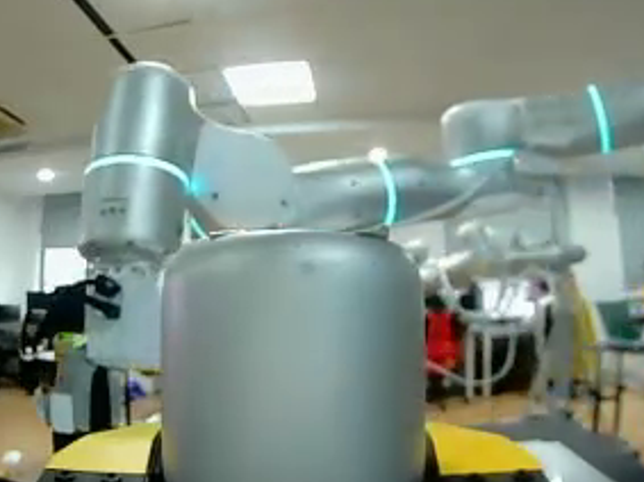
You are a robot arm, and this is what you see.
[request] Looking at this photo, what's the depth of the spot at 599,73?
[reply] 3.15 m
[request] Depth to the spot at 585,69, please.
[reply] 3.09 m
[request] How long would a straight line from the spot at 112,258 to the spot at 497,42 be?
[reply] 3.14 m
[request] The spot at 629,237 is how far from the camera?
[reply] 4.55 m
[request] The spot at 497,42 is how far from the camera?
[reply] 2.87 m
